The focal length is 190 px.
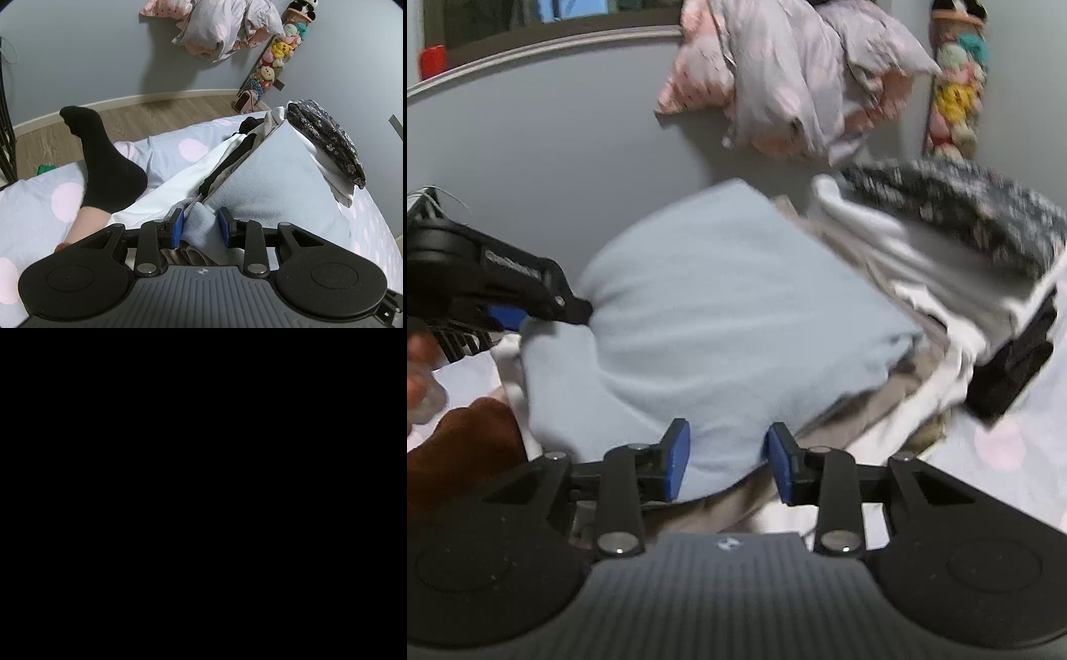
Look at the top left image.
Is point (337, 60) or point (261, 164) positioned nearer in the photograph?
point (261, 164)

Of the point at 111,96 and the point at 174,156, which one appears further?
the point at 111,96

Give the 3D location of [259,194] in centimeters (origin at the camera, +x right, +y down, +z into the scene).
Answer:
(4.7, 2.2, 14.8)

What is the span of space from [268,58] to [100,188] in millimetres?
1863

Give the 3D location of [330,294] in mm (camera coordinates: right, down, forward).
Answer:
(41, 40, 38)

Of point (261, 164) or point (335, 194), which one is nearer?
point (261, 164)

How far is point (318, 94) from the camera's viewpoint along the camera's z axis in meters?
1.45

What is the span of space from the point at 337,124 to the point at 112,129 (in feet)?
3.56

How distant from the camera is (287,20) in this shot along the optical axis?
3.966ft

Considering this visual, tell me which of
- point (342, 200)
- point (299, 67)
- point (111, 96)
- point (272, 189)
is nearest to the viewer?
point (272, 189)

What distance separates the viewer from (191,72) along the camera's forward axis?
128.1cm

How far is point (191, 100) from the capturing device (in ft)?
4.89

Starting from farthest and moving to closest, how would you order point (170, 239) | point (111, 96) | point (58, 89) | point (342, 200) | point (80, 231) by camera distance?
1. point (111, 96)
2. point (58, 89)
3. point (342, 200)
4. point (80, 231)
5. point (170, 239)

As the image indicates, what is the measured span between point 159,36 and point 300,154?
1064 mm

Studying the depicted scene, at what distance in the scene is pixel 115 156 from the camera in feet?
0.87

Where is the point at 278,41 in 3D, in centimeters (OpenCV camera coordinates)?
(72.6, -119.7, 135.7)

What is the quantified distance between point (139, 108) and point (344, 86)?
1.78 metres

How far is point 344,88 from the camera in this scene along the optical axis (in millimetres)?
1241

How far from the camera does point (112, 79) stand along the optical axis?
92.9 centimetres

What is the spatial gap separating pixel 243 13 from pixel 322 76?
104.6 cm

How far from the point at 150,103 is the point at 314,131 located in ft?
3.87

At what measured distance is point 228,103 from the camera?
170.6cm

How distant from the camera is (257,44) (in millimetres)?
1193
